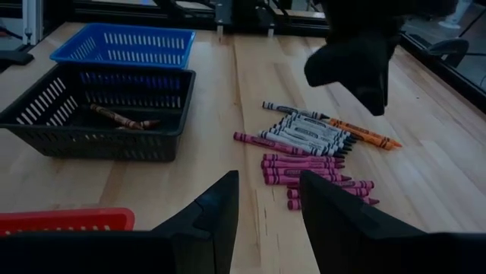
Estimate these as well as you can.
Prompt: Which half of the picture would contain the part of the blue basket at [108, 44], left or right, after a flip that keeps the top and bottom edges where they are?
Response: right

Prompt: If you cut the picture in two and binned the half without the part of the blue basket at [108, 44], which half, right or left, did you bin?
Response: right

